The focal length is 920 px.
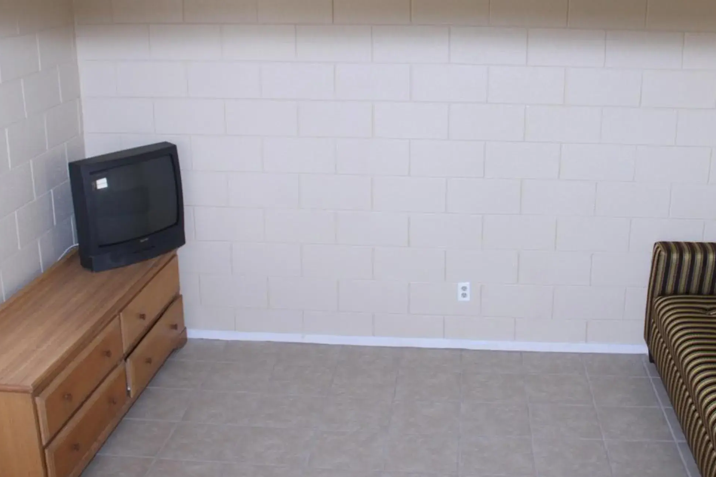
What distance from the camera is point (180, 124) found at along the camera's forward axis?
15.9ft

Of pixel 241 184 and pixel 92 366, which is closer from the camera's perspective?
pixel 92 366

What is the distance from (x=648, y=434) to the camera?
162 inches

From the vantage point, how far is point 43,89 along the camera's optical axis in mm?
4449

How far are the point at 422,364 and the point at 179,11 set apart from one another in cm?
220

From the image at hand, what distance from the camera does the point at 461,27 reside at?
14.8 feet

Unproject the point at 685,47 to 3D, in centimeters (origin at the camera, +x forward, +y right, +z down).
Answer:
(441, 161, -94)

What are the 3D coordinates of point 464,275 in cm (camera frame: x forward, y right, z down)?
(490, 57, 20)

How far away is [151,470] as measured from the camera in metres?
3.94

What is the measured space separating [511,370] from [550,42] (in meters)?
1.69

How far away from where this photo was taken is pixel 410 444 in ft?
13.4

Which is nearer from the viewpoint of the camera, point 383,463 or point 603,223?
point 383,463

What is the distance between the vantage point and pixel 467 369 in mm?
4783

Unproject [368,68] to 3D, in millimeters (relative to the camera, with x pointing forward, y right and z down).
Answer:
(4621, 53, -856)

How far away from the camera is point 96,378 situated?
3.95 metres

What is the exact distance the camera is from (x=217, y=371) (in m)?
4.81

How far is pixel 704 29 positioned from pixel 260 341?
285 centimetres

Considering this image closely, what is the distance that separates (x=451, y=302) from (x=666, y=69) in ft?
5.40

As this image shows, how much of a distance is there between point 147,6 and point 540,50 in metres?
1.98

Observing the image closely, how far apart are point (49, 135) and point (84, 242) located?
57 centimetres

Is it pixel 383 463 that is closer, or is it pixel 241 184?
pixel 383 463
